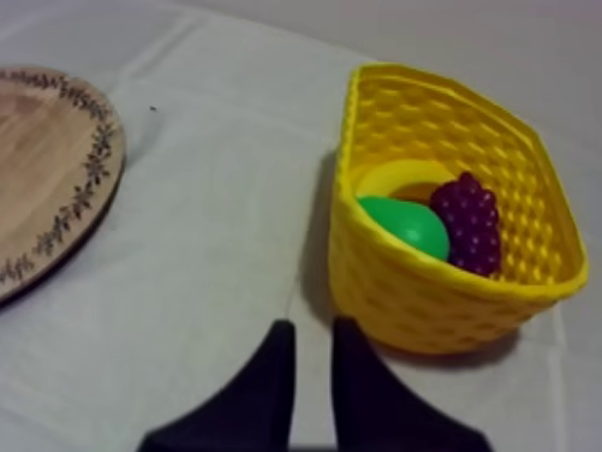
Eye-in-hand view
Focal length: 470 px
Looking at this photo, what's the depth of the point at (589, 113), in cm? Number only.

59.0

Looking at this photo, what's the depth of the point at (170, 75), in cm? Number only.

47.7

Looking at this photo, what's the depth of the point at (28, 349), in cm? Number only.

25.1

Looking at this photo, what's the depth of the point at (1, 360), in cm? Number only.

24.1

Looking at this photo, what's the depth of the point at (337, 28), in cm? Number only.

60.2

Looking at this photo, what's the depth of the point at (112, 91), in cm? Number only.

43.6

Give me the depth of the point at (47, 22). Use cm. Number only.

50.9

